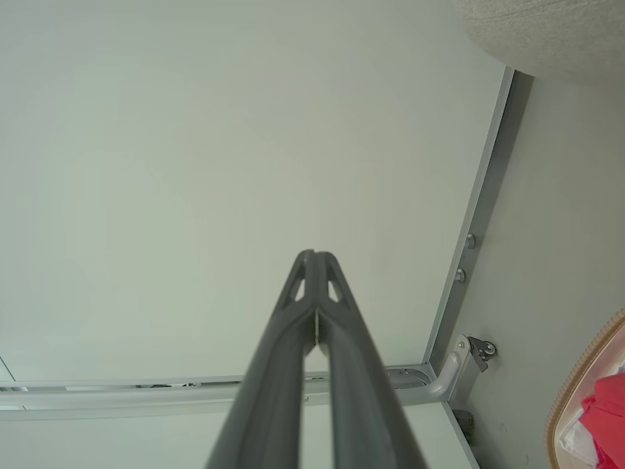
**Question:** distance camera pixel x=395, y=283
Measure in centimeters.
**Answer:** 79.0

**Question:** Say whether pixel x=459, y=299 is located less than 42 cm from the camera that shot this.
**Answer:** No

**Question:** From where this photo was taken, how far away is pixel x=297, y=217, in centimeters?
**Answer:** 67.8

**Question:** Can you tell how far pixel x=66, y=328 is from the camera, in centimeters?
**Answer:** 73.4

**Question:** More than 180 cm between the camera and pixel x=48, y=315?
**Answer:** No

